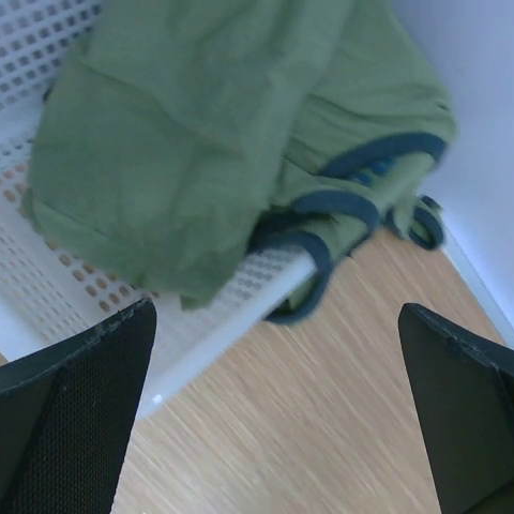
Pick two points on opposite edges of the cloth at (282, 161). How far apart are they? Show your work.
Physical size ≈ 32.0 cm
Endpoints: (31, 161), (436, 161)
Apparent size = 436 - 31 = 405 px
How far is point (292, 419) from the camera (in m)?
0.400
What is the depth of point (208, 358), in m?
0.270
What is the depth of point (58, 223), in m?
0.317
